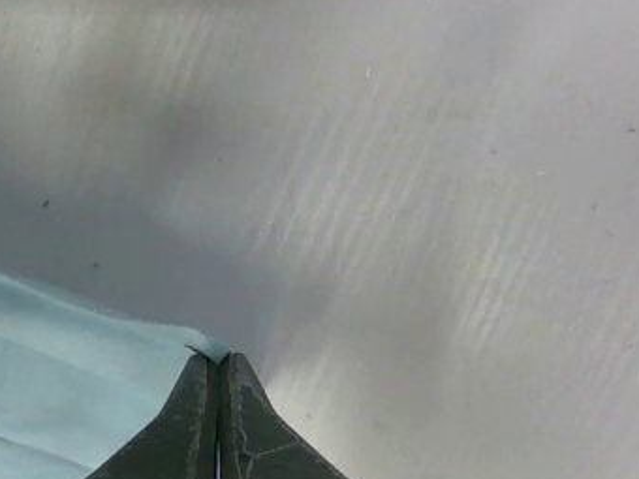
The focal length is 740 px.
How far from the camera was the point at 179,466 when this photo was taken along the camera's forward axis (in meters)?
0.09

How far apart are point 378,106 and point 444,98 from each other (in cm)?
1.4

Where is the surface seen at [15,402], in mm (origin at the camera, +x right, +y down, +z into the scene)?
(-83, 45, 191)

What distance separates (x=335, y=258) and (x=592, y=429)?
0.07 m

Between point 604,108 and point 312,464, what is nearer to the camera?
point 312,464

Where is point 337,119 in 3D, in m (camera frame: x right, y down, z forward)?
(0.004, -0.028, 0.173)

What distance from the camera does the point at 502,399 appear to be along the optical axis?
0.18m

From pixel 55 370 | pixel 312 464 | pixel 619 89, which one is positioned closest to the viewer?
pixel 312 464

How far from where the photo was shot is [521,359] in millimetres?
179

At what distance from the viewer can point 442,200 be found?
0.571 feet

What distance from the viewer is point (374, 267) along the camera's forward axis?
0.18 metres

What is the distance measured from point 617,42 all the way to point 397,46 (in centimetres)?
4.5

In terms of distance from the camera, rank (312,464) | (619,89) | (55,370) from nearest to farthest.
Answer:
1. (312,464)
2. (619,89)
3. (55,370)

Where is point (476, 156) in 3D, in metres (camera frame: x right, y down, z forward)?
(0.035, -0.018, 0.172)

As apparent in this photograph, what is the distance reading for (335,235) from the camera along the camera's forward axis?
17.8 cm

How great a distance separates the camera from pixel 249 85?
0.17 meters

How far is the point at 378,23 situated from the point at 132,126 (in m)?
0.06

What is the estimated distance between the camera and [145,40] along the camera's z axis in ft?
0.57

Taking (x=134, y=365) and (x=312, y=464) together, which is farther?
(x=134, y=365)

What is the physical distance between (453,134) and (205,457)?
0.346ft

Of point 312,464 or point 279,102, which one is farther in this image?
point 279,102

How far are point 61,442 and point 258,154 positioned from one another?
0.10 meters

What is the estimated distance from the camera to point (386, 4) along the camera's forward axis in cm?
16.7
